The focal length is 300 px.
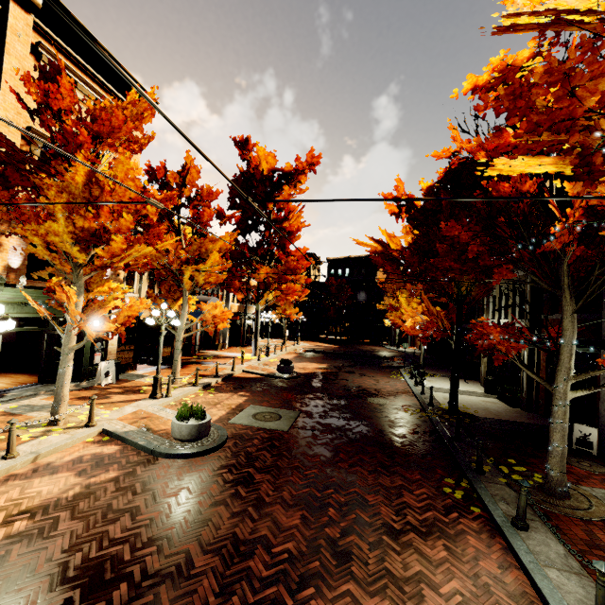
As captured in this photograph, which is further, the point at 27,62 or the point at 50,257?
the point at 27,62

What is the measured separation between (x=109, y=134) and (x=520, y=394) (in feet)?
59.8

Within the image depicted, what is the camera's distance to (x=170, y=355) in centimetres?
1923

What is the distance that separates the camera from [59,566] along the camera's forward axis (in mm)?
4281

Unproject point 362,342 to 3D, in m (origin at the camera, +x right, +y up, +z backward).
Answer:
(9.35, -6.25, -47.09)

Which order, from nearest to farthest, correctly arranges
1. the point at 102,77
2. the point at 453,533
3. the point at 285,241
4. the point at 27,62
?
the point at 453,533
the point at 27,62
the point at 102,77
the point at 285,241

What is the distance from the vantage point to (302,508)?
5938 millimetres

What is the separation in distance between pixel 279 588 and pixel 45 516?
426 cm

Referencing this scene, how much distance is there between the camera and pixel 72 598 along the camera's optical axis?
12.6 ft

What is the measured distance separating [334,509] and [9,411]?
10.3 meters

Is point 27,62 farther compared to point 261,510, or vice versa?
point 27,62

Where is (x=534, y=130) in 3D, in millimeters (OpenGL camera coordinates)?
(2024, 1497, -2639)

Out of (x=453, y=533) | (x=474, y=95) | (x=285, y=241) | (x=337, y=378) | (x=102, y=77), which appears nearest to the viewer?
(x=474, y=95)

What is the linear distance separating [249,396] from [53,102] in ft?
37.8

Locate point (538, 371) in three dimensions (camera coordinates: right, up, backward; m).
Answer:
(10.29, -2.99, -13.20)

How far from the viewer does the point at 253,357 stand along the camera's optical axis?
23.4 meters

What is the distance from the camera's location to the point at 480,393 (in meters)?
16.4

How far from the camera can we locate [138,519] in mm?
5316

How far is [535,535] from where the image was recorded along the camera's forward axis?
17.7 feet

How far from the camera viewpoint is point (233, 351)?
26500 millimetres

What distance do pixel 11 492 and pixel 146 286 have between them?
12398 mm

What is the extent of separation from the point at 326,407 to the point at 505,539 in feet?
24.9

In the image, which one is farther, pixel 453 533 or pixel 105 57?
pixel 453 533
